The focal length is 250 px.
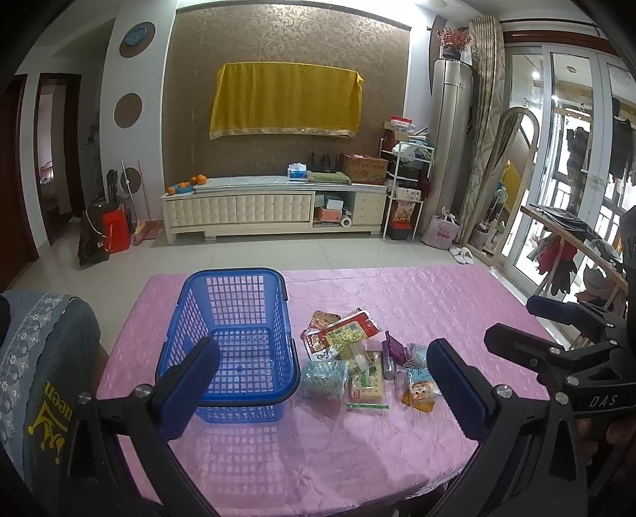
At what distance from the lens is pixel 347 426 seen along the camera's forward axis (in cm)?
31.8

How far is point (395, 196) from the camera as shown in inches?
70.85

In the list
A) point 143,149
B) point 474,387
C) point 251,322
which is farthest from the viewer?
point 143,149

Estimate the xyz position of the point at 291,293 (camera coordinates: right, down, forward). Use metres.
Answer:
(-0.073, 0.066, 0.591)

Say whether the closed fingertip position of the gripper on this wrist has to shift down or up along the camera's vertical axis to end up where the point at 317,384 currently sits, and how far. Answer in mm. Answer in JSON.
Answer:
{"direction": "down", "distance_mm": 150}

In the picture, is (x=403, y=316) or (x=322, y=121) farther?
(x=322, y=121)

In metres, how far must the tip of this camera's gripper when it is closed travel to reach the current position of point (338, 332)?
0.353

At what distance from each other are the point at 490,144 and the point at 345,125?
4.156ft

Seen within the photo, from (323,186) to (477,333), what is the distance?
4.694ft

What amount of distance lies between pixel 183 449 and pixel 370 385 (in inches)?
12.77

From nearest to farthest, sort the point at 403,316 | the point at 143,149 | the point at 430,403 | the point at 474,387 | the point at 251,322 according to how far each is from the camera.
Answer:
the point at 474,387
the point at 430,403
the point at 251,322
the point at 403,316
the point at 143,149

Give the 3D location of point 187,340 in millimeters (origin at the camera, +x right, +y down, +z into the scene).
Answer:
(-214, 117, 333)

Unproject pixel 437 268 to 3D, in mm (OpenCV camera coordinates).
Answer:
(396, 5, 772)

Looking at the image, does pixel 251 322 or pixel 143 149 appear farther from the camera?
pixel 143 149

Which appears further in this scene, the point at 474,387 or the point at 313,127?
the point at 313,127

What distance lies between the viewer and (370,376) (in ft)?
1.288

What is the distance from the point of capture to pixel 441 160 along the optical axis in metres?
1.701

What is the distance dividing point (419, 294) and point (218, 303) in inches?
20.09

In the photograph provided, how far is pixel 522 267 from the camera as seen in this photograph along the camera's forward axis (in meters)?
1.582

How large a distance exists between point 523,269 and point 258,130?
8.044 feet

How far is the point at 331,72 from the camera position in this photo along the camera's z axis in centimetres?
144.2

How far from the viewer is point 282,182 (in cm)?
166.4

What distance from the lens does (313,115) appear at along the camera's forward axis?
63.77 inches

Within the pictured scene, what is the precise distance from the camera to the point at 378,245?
6.133ft

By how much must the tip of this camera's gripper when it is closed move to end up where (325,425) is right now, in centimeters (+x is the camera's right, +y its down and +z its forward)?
(0.6, 20.9, 18.7)

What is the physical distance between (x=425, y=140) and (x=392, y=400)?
190.2 cm

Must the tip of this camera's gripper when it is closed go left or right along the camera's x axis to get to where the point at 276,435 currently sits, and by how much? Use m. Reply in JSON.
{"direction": "left", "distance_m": 0.068}
